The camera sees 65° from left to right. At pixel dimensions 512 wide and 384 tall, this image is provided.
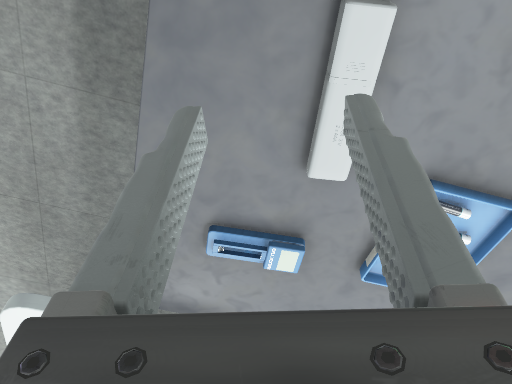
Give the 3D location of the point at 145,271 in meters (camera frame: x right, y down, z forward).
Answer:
(-0.025, 0.018, 0.092)

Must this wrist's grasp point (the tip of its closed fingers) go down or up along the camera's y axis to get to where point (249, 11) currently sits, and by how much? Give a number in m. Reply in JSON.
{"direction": "up", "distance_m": 0.106}

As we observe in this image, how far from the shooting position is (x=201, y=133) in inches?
6.18

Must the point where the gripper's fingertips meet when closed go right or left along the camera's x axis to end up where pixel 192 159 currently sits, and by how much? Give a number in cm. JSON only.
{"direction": "left", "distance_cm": 3.0}

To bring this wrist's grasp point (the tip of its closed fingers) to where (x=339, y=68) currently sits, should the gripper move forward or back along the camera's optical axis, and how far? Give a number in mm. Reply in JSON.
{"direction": "forward", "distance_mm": 143}

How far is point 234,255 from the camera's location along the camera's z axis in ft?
1.488

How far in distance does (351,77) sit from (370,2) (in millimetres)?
54

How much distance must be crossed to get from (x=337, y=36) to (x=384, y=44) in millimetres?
35

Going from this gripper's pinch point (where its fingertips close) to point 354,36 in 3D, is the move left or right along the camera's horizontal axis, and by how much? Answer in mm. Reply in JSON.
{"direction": "right", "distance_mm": 65}

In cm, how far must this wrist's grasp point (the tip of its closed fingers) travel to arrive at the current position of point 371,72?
17.6

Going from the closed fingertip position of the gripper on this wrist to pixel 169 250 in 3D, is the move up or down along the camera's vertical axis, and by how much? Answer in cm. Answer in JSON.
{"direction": "down", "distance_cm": 4.6}

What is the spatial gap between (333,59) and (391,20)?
47 millimetres

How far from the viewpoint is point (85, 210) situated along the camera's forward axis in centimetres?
145.3

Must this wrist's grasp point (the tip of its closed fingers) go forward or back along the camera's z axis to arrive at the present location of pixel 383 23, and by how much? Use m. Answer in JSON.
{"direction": "forward", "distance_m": 0.120}

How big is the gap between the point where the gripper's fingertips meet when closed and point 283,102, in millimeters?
191

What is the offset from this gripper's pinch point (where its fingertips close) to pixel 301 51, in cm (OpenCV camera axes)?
(2.9, -8.2, 15.5)

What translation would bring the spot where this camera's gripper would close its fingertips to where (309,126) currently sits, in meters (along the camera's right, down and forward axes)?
(0.041, -0.029, 0.198)

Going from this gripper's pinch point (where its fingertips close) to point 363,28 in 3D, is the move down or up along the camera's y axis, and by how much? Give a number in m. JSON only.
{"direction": "up", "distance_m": 0.088}

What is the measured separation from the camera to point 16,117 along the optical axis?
3.989ft

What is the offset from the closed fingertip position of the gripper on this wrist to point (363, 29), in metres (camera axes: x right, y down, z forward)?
(0.070, -0.087, 0.124)
